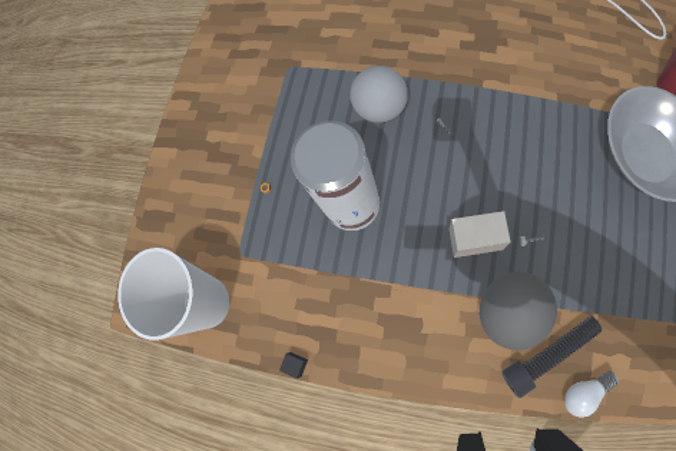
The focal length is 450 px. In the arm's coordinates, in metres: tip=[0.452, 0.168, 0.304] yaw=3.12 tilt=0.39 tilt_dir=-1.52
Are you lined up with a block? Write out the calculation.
Block: pixel (479, 234)
Where the gripper would land: (449, 367)
Error right in the picture ≈ 0.024 m
Error up in the picture ≈ 0.117 m
Picture right, in the arm's axes = (cos(yaw), sin(yaw)) = (cos(3.12), sin(3.12)) = (-1.000, 0.022)
Picture up, in the arm's axes = (-sin(yaw), cos(yaw)) = (-0.022, -1.000)
Move = error right × picture right + error up × picture up = 0.024 × (-1.000, 0.022) + 0.117 × (-0.022, -1.000) = (-0.027, -0.116) m
New position = tip + move = (0.452, 0.168) + (-0.027, -0.116) = (0.425, 0.052) m
Distance to move = √((-0.027)² + (-0.116)²) = 0.119 m
Lined up (within 0.02 m)? 0.119 ≥ 0.02, so no
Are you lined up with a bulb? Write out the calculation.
Bulb: pixel (589, 394)
Where the gripper would land: (449, 367)
Error right in the picture ≈ 0.125 m
Error up in the picture ≈ -0.027 m
Picture right, in the arm's axes = (cos(yaw), sin(yaw)) = (cos(3.12), sin(3.12)) = (-1.000, 0.022)
Picture up, in the arm's axes = (-sin(yaw), cos(yaw)) = (-0.022, -1.000)
Move = error right × picture right + error up × picture up = 0.125 × (-1.000, 0.022) + (-0.027) × (-0.022, -1.000) = (-0.124, 0.030) m
New position = tip + move = (0.452, 0.168) + (-0.124, 0.030) = (0.328, 0.198) m
Distance to move = √((-0.124)² + 0.030²) = 0.128 m
Lined up (within 0.02 m)? 0.128 ≥ 0.02, so no
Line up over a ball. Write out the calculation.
Ball: pixel (517, 311)
Where the gripper would land: (449, 367)
Error right in the picture ≈ 0.050 m
Error up in the picture ≈ 0.048 m
Picture right, in the arm's axes = (cos(yaw), sin(yaw)) = (cos(3.12), sin(3.12)) = (-1.000, 0.022)
Picture up, in the arm's axes = (-sin(yaw), cos(yaw)) = (-0.022, -1.000)
Move = error right × picture right + error up × picture up = 0.050 × (-1.000, 0.022) + 0.048 × (-0.022, -1.000) = (-0.051, -0.047) m
New position = tip + move = (0.452, 0.168) + (-0.051, -0.047) = (0.401, 0.121) m
Distance to move = √((-0.051)² + (-0.047)²) = 0.069 m
Lined up to begin with (within 0.02 m)? 0.069 ≥ 0.02, so no
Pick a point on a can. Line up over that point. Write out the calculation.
Can: pixel (337, 173)
Where the gripper would land: (449, 367)
Error right in the picture ≈ -0.082 m
Error up in the picture ≈ 0.138 m
Picture right, in the arm's axes = (cos(yaw), sin(yaw)) = (cos(3.12), sin(3.12)) = (-1.000, 0.022)
Picture up, in the arm's axes = (-sin(yaw), cos(yaw)) = (-0.022, -1.000)
Move = error right × picture right + error up × picture up = -0.082 × (-1.000, 0.022) + 0.138 × (-0.022, -1.000) = (0.079, -0.140) m
New position = tip + move = (0.452, 0.168) + (0.079, -0.140) = (0.531, 0.028) m
Distance to move = √(0.079² + (-0.140)²) = 0.161 m
Lined up to begin with (within 0.02 m)? 0.161 ≥ 0.02, so no
